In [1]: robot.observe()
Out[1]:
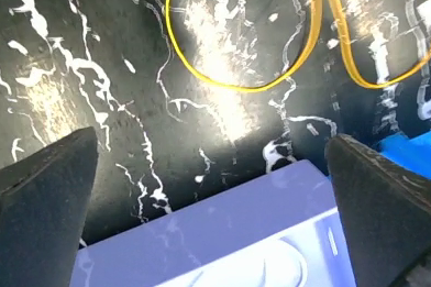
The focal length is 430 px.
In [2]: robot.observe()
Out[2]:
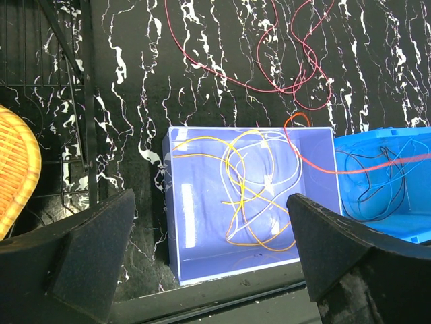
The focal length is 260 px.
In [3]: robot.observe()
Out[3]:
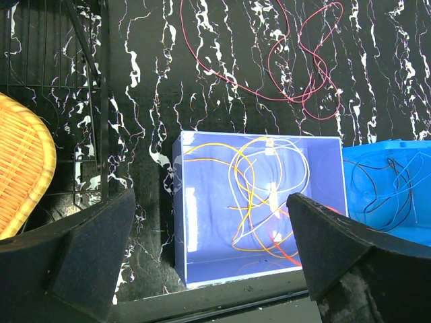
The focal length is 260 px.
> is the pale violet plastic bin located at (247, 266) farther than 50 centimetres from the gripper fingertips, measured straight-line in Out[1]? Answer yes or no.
No
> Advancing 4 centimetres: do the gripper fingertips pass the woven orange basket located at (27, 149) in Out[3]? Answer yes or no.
No
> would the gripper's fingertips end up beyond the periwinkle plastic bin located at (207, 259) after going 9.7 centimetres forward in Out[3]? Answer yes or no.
Yes
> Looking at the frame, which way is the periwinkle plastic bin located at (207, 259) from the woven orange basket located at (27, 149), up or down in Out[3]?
Down
